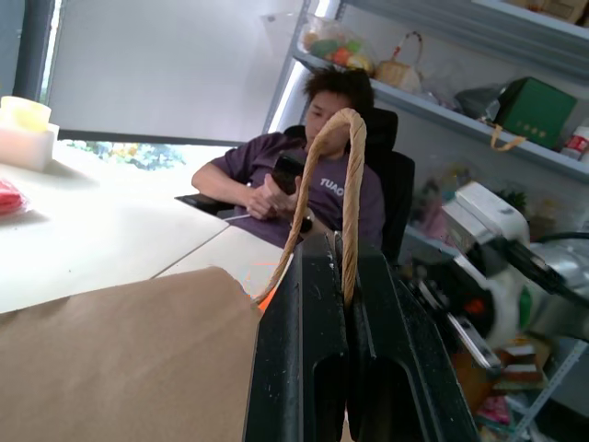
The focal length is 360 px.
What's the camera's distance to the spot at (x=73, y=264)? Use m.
approx. 0.385m
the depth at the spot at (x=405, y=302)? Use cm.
approx. 6.7cm
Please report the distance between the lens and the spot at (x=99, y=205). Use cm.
approx. 53.6cm
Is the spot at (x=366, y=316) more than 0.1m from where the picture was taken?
no
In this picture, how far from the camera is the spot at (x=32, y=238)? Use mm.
approx. 401mm
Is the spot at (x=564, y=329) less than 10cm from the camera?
no
